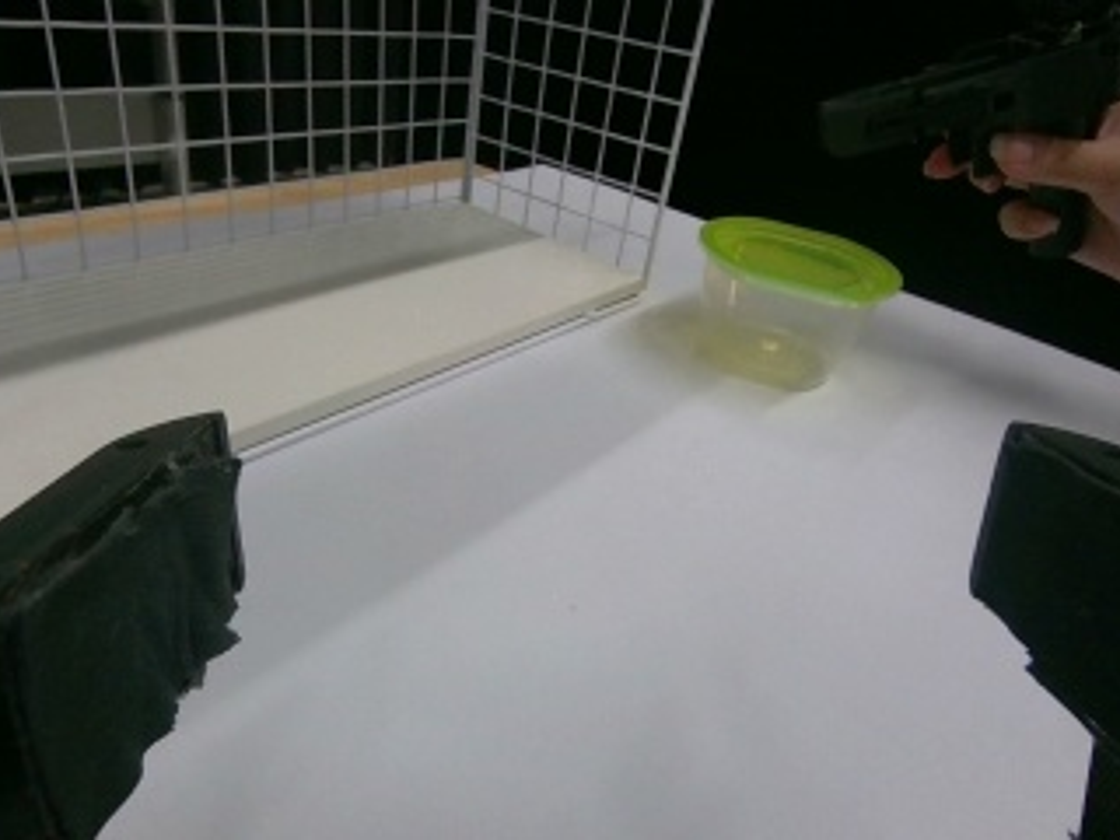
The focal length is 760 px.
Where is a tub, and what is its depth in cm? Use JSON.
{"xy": [796, 292], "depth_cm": 36.2}
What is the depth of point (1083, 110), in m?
0.338
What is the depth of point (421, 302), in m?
0.387
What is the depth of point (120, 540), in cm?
6.7
